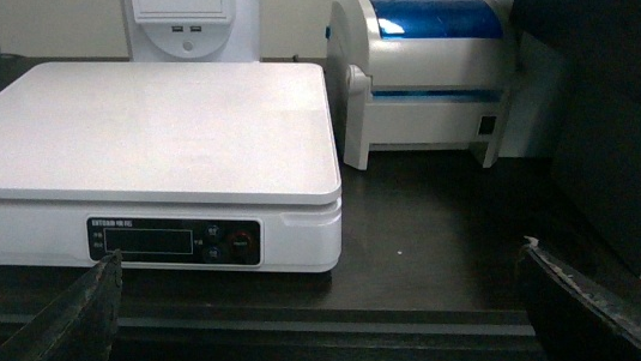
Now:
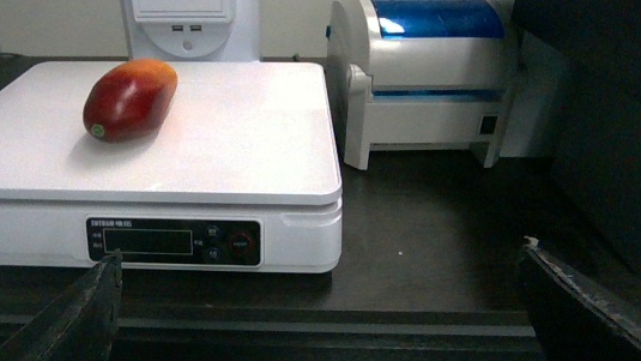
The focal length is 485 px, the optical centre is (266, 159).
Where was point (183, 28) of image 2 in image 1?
[183, 28]
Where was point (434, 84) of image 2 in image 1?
[433, 85]
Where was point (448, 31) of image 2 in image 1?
[447, 32]
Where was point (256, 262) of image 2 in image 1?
[256, 261]
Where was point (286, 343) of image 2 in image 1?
[286, 342]
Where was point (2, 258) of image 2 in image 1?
[3, 258]
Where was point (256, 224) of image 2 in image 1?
[256, 224]
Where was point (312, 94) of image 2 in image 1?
[311, 94]
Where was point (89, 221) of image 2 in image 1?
[89, 220]
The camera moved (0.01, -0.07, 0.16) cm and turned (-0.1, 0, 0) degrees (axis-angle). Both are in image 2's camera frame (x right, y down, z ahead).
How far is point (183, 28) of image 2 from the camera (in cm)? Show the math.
In image 1: (183, 28)
Lens distortion: small
With the camera's turn undone = (183, 28) rotated by (0.1, 0, 0) degrees = (183, 27)
Shift in y = 27 - 28 = -1 px, too small to triangulate
Depth ≈ 63.2 cm
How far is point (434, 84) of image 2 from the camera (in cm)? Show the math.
In image 1: (433, 85)
Lens distortion: small
With the camera's turn undone = (433, 85) rotated by (0.1, 0, 0) degrees = (433, 84)
Shift in x = 433 - 434 = -1 px, too small to triangulate
Depth ≈ 49.0 cm
